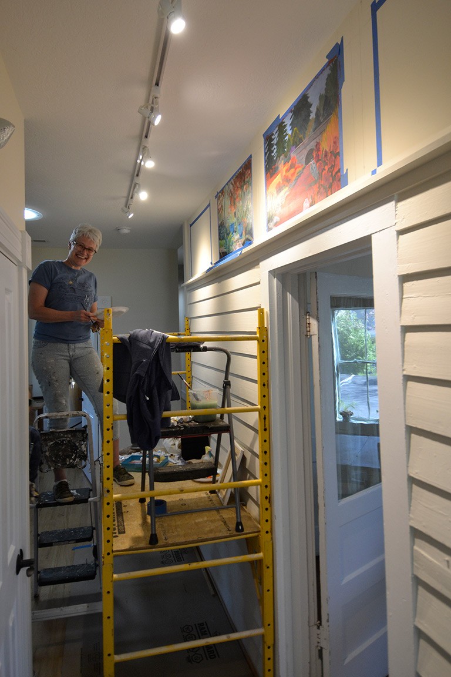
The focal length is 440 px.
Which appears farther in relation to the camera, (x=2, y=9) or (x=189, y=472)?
(x=189, y=472)

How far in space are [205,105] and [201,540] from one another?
2.06 meters

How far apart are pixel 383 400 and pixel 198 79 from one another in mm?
1493

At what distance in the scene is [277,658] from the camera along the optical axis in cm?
218

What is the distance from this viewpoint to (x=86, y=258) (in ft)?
9.22

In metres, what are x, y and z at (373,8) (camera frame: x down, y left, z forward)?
(-1.00, -0.45, 1.33)

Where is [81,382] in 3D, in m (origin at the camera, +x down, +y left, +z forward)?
(0.28, 0.90, 2.77)

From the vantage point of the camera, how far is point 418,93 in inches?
45.8

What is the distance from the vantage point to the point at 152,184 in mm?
3172

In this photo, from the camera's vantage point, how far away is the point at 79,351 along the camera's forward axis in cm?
273

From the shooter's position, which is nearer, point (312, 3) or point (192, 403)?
point (312, 3)

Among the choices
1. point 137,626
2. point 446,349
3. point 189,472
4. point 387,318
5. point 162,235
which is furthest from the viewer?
point 162,235

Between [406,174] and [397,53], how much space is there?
352 mm

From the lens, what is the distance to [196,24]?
1.51 m

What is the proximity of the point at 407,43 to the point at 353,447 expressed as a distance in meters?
1.80

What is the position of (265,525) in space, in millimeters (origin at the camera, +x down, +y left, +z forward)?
(927, -197, 2189)

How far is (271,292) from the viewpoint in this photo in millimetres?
2211

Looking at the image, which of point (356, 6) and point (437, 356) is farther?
point (356, 6)

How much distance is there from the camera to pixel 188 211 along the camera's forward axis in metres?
3.96

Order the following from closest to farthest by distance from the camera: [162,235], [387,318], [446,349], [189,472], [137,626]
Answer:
1. [446,349]
2. [387,318]
3. [189,472]
4. [137,626]
5. [162,235]

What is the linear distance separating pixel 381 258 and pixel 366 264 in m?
1.06

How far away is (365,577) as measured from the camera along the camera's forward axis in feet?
7.43

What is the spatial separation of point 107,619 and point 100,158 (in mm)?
2479
